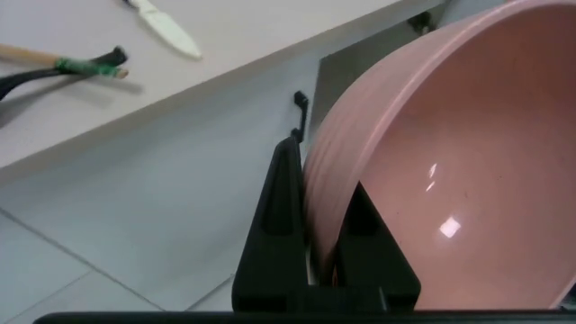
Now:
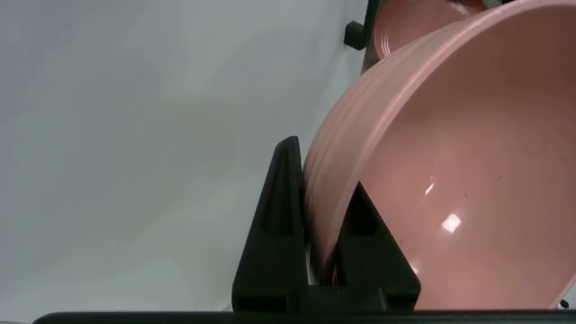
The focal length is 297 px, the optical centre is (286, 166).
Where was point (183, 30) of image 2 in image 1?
[208, 148]
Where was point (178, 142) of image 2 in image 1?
[198, 190]
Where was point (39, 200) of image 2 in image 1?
[136, 215]
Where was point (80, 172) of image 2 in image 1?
[154, 203]
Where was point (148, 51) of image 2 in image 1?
[193, 157]
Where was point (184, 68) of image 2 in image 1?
[206, 161]
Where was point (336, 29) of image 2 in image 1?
[286, 133]
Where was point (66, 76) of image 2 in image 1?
[162, 169]
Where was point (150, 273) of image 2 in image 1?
[168, 256]
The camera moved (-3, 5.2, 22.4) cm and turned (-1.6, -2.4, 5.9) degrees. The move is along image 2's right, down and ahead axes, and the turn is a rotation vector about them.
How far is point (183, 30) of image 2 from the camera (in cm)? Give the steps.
In image 1: (208, 148)
Lens distortion: small
Without the rotation = (208, 148) rotated by (1.6, 2.4, -5.9) degrees = (219, 147)
Disparity in y = 147 − 30 = 117 px
Pixels from centre = 147 − 166 = -19 px
Depth = (focal length × move down − pixels from centre × move ahead) ÷ disparity = (297 × 5.2 − (-19) × 22.4) ÷ 117 = (1544.4 − (-425.6)) ÷ 117 = 1970 ÷ 117 = 16.8 cm
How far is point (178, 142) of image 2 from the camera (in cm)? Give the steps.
In image 1: (198, 190)
Lens distortion: small
Without the rotation = (198, 190) rotated by (1.6, 2.4, -5.9) degrees = (214, 190)
Disparity in y = 190 − 142 = 48 px
Pixels from centre = 190 − 166 = 24 px
Depth = (focal length × move down − pixels from centre × move ahead) ÷ disparity = (297 × 5.2 − 24 × 22.4) ÷ 48 = (1544.4 − 537.6) ÷ 48 = 1006.8 ÷ 48 = 21.0 cm
